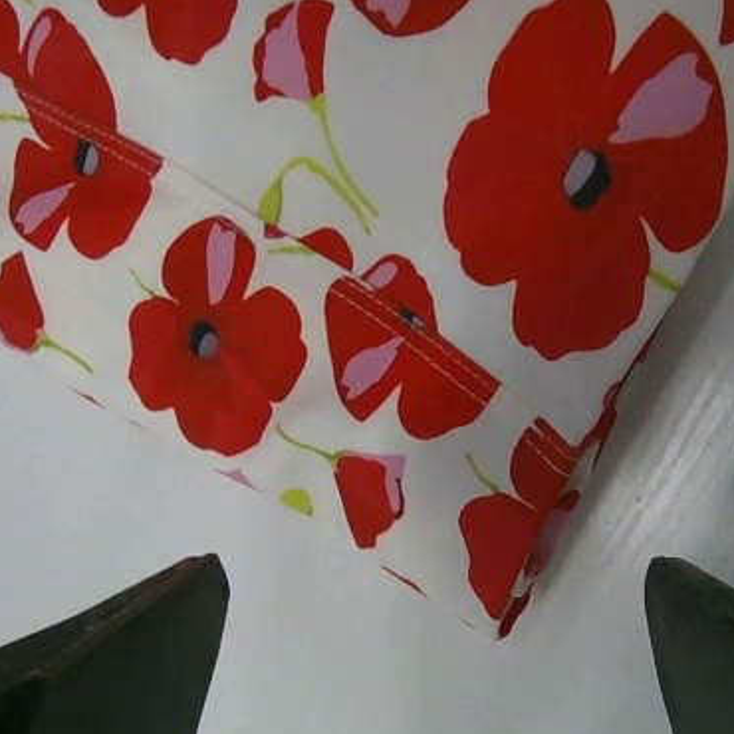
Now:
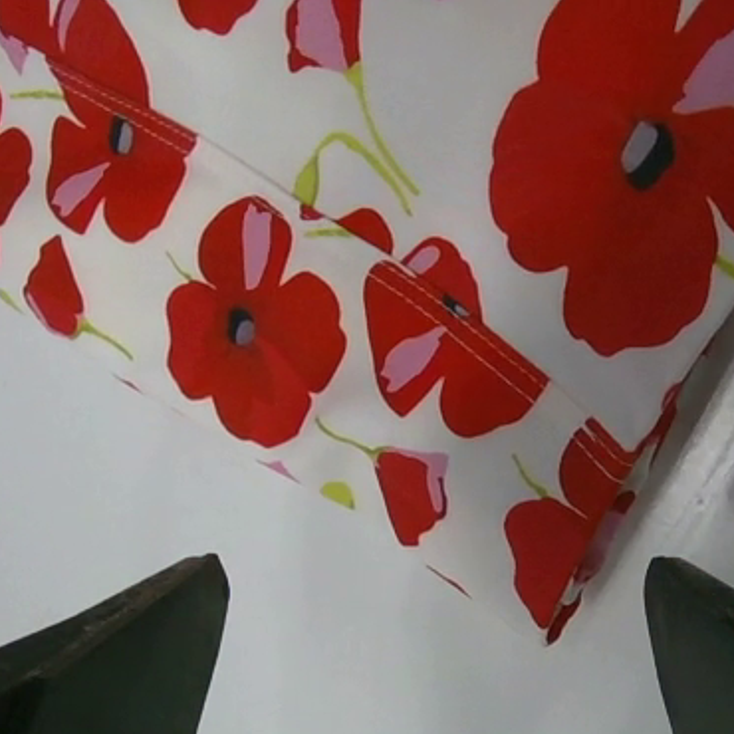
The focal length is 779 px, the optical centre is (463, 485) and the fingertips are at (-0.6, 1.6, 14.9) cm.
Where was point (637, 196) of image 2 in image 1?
[578, 216]
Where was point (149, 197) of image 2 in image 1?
[114, 216]
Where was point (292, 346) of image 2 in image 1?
[254, 357]
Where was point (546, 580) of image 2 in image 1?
[498, 573]
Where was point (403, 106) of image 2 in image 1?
[364, 134]
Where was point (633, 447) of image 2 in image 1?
[578, 442]
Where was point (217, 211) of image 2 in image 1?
[182, 230]
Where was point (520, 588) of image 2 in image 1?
[474, 582]
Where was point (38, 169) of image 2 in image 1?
[1, 188]
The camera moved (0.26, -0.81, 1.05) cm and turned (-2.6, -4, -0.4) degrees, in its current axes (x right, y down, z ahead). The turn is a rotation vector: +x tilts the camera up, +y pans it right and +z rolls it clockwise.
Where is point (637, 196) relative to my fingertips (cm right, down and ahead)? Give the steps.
Same point in image 1: (578, 216)
Lens distortion: small
Corrected for the turn = (578, 216) rotated by (2.6, 4, 0.4) degrees = (639, 173)
Shift in y = 173 - 196 = -23 px
Pixels from centre = 173 - 485 = -312 px
Depth = (focal length * move down - pixels from centre * move ahead) / shift = (779 * (-0.81) - (-312) * 1.05) / (-23) = (-630.99 - (-327.6)) / (-23) = -303.39 / (-23) = 13.2 cm
Right of the camera = (x - centre x) * depth / focal length = (637 - 463) * 13.2 / 779 = 2.9 cm
Down from the camera = (y - centre y) * depth / focal length = (196 - 485) * 13.2 / 779 = -4.9 cm
From the fingertips = (right, down, depth) - fingertips = (2.9, -4.9, 13.2) - (-0.6, 1.6, 14.9) = (3.5, -6.5, -1.7) cm
Between the fingers? no
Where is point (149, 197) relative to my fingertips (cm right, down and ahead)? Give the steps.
Same point in image 1: (114, 216)
Lens distortion: small
Corrected for the turn = (114, 216) rotated by (2.6, 4, 0.4) degrees = (174, 182)
Shift in x = 174 - 149 = 25 px
Pixels from centre = 174 - 463 = -289 px
Depth = (focal length * move right - pixels from centre * move ahead) / shift = (779 * 0.26 - (-289) * 1.05) / 25 = (202.54 - (-303.45)) / 25 = 505.99 / 25 = 20.2 cm
Right of the camera = (x - centre x) * depth / focal length = (149 - 463) * 20.2 / 779 = -8.1 cm
Down from the camera = (y - centre y) * depth / focal length = (197 - 485) * 20.2 / 779 = -7.5 cm
From the fingertips = (right, down, depth) - fingertips = (-8.1, -7.5, 20.2) - (-0.6, 1.6, 14.9) = (-7.5, -9.1, 5.3) cm
Between the fingers? no
